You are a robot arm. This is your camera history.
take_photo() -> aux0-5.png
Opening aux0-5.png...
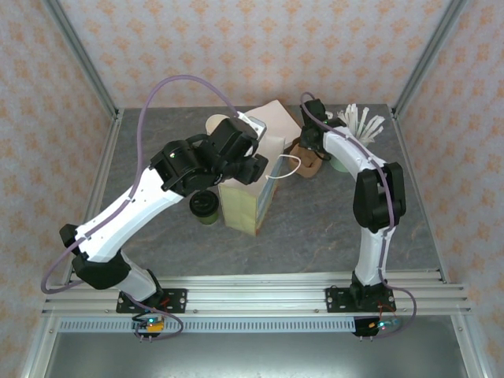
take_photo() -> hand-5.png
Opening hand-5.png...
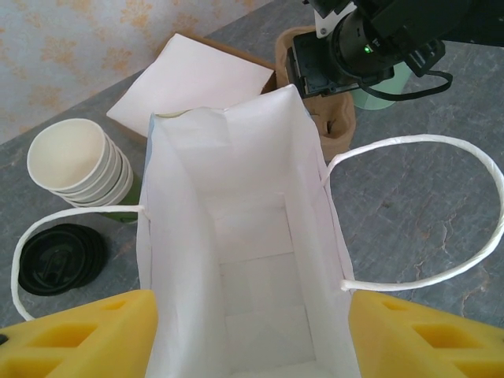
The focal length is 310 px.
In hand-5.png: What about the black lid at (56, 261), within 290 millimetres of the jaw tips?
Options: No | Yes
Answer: No
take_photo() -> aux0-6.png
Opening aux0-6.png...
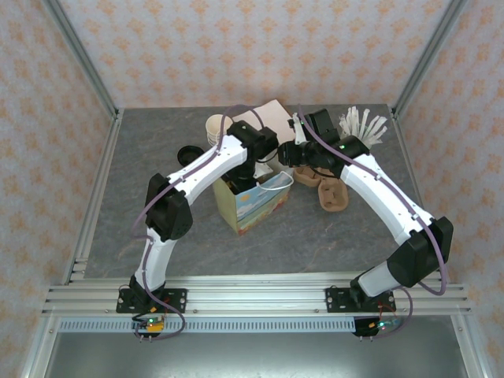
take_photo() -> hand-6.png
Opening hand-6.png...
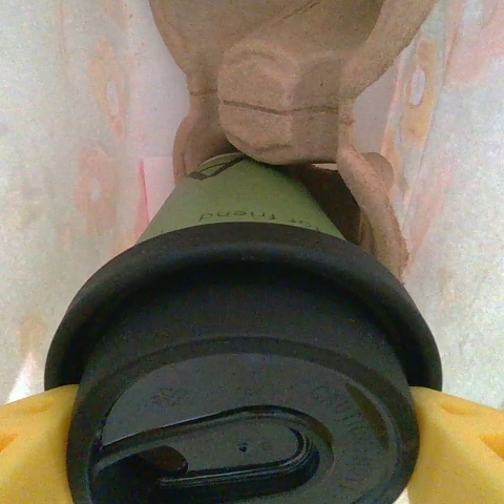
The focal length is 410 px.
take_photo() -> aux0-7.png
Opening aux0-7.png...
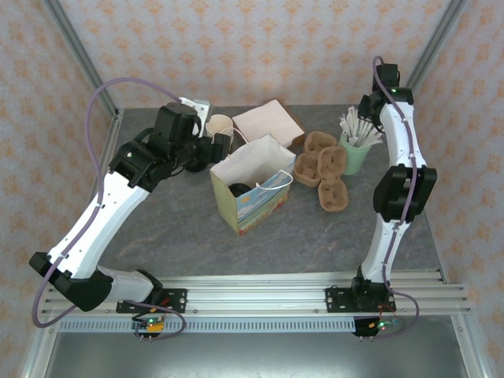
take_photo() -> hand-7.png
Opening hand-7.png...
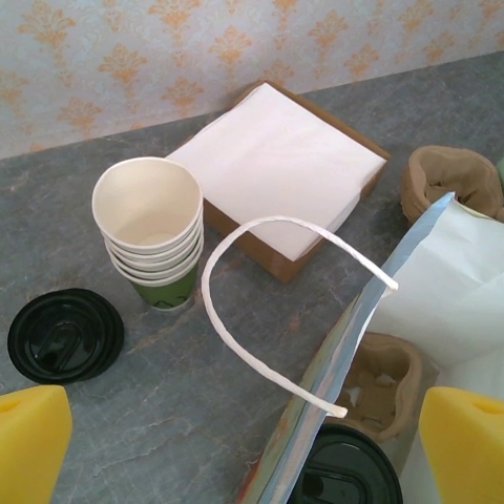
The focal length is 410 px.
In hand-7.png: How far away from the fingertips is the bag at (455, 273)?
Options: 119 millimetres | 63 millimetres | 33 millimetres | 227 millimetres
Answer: 227 millimetres
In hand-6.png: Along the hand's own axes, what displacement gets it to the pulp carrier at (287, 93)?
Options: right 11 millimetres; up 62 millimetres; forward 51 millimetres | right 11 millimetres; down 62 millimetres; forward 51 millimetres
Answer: right 11 millimetres; up 62 millimetres; forward 51 millimetres
